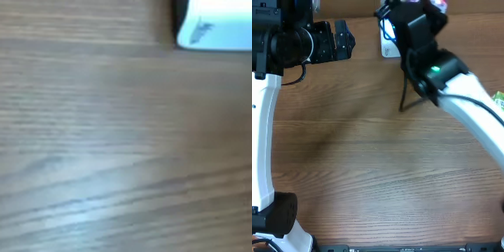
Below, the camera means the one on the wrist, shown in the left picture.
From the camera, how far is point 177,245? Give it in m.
0.445 m
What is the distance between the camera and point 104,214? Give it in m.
0.440 m
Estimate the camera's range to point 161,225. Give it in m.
0.446 m
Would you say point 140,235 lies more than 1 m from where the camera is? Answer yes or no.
no
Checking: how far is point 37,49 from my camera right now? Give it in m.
0.461 m
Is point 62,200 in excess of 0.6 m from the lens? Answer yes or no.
no
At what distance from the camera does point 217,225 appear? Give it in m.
0.455 m
